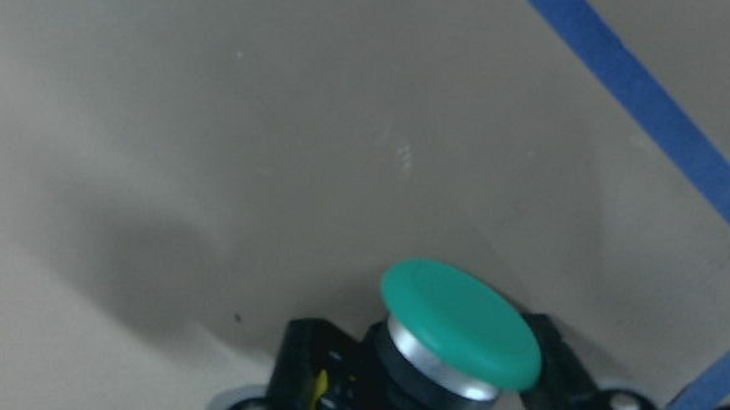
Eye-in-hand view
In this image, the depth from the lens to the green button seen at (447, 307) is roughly 13.2 cm.
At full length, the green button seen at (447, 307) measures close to 3.9 cm.
